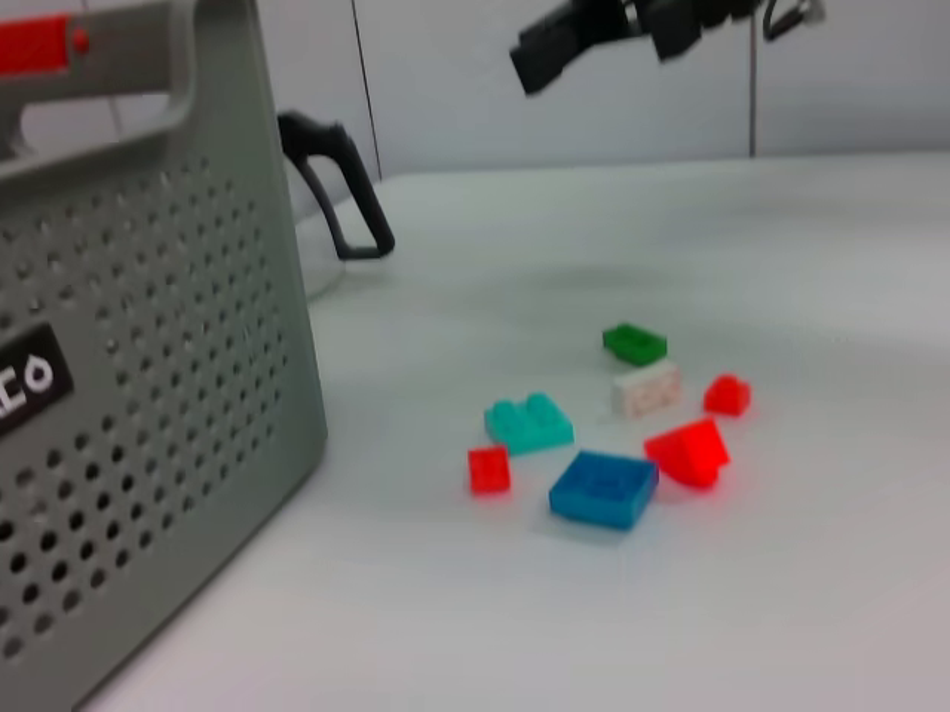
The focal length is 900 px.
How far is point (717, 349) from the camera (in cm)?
45.3
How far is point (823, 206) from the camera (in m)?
0.651
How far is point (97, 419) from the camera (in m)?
0.262
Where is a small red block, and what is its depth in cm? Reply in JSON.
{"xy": [490, 470], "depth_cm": 35.5}
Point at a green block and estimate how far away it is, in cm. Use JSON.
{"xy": [639, 347], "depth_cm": 43.8}
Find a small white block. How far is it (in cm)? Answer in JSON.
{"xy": [647, 389], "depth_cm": 40.0}
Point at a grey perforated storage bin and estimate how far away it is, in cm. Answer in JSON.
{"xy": [153, 444], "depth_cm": 28.3}
